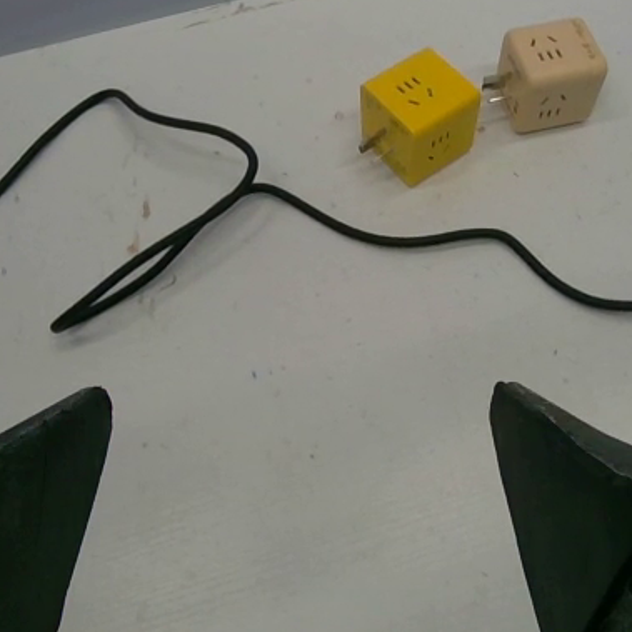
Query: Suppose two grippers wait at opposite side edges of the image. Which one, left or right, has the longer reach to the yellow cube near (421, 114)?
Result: left
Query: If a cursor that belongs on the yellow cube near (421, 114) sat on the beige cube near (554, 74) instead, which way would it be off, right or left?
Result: right
